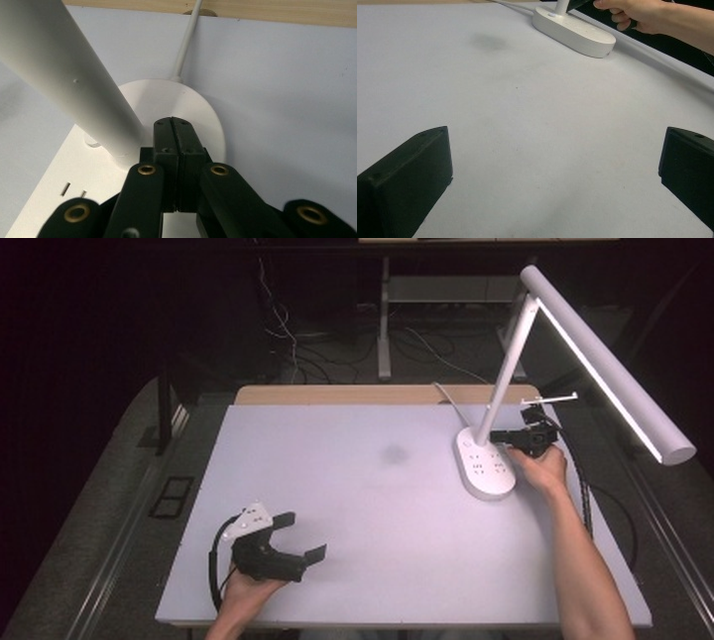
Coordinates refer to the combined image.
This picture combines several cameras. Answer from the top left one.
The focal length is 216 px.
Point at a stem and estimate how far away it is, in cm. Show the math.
Position in the image: (67, 84)
Edges: (32, 85), (79, 29)
Apparent size = sqrt((79 - 32)**2 + (85 - 29)**2) = 73 px
Actual size ~ 2.0 cm
Distance = focal length * actual size / apparent size = 216 * 2.0 / 73 = 5.9 cm
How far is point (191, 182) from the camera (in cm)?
7.4
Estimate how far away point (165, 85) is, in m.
0.142
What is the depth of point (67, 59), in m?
0.057
